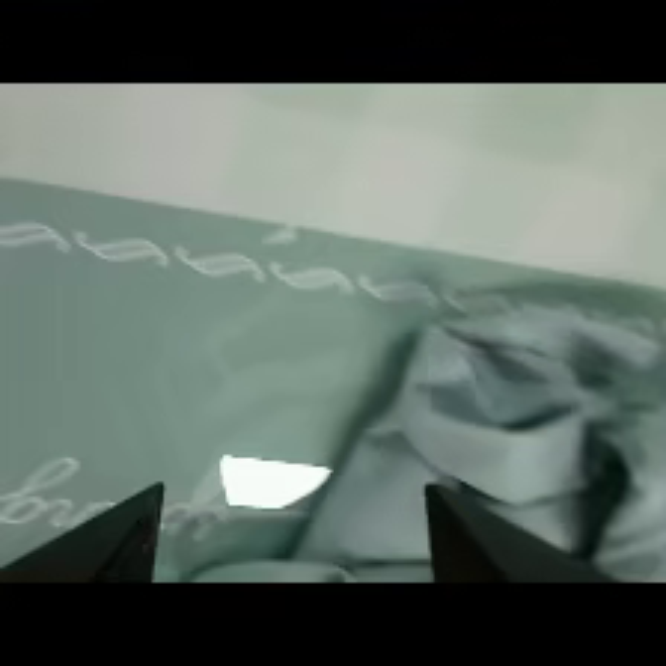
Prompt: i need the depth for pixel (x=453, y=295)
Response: 288 millimeters

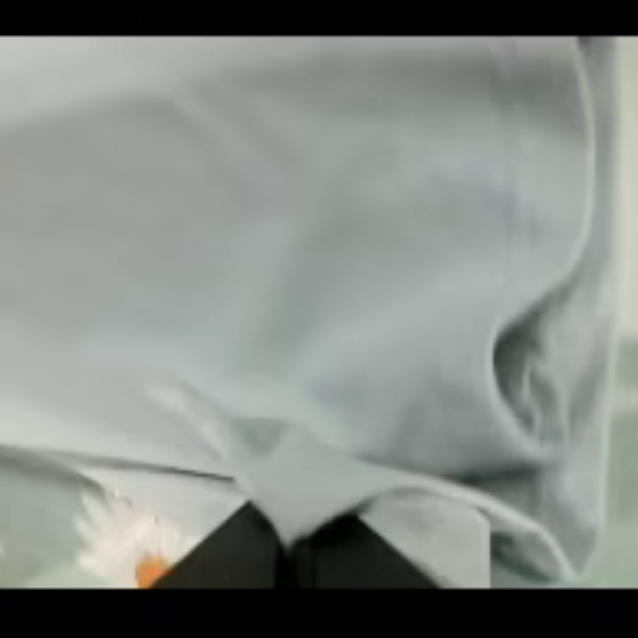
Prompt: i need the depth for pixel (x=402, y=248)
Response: 246 millimeters

